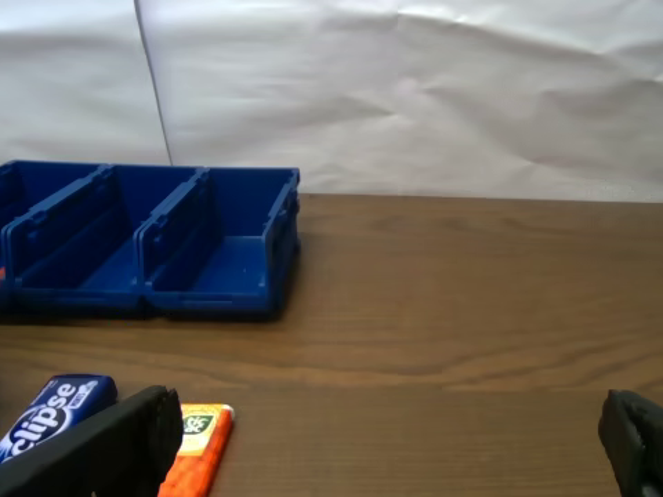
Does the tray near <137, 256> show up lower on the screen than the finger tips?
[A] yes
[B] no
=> [B]
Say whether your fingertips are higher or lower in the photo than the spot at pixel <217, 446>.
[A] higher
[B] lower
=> [A]
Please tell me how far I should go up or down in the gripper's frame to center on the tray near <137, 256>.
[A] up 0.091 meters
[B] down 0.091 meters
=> [B]
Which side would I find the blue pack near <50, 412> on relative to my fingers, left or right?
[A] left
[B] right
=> [A]
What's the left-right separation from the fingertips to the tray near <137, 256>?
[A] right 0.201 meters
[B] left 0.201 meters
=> [B]
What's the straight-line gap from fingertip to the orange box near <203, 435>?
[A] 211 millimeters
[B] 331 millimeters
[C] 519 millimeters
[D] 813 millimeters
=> [A]
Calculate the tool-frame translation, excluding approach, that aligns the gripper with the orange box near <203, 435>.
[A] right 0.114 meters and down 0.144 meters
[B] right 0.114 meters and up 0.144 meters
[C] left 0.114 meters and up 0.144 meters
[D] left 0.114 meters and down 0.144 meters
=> [D]
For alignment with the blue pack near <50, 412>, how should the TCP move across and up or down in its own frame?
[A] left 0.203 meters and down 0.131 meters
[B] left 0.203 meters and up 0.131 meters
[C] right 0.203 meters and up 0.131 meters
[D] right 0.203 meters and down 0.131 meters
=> [A]
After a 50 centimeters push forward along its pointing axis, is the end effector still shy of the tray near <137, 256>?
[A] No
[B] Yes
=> [A]
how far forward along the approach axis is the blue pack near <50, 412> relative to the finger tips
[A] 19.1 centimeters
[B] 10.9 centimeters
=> [B]
